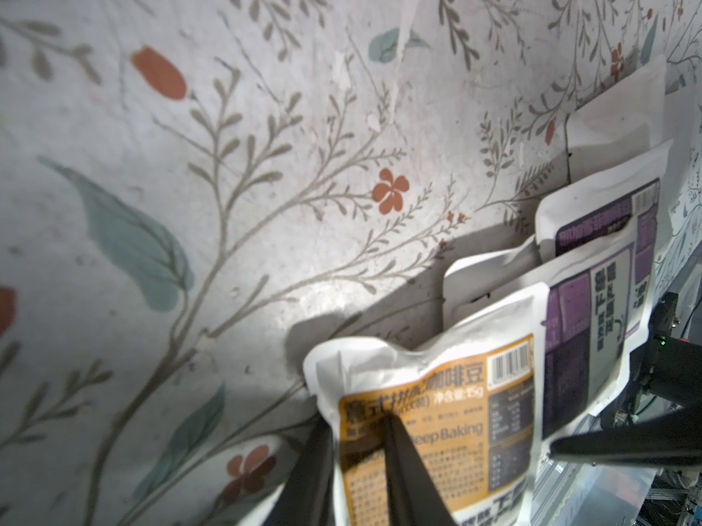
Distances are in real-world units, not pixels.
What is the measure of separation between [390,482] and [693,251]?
1.875 ft

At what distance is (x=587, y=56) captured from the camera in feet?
0.479

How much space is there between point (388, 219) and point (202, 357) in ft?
0.209

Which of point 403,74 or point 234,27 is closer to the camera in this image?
point 234,27

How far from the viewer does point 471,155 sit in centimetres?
11.2

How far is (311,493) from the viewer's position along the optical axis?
0.214 feet

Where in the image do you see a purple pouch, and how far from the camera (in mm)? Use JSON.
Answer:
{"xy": [573, 336], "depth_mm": 125}

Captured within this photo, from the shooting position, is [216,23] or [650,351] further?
[650,351]

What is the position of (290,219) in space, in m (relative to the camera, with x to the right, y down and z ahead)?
(-0.016, -0.011, 0.077)

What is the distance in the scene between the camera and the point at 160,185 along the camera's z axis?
61 mm

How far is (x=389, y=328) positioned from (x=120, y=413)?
0.076 metres

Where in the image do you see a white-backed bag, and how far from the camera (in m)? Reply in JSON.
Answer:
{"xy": [615, 113], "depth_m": 0.152}

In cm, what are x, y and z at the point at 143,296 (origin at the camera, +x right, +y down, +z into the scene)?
(-4.4, 0.7, 6.3)

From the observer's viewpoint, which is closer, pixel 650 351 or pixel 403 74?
pixel 403 74

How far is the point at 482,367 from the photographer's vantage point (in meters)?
0.100

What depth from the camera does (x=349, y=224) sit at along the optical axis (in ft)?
0.287

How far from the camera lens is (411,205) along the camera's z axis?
0.100m

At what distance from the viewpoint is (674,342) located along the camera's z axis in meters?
0.307

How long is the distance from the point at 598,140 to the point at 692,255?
1.430ft
